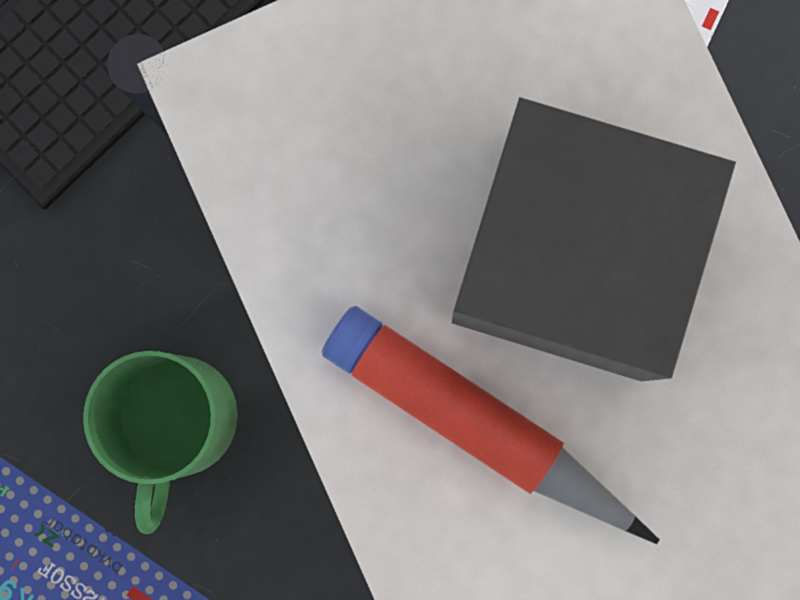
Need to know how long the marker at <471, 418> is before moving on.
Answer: 11.2 centimetres
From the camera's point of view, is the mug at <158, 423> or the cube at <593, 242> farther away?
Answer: The mug
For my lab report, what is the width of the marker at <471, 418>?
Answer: 1.8 centimetres
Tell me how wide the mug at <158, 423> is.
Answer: 9.1 centimetres
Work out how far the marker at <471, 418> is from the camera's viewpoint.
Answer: 41.9 centimetres
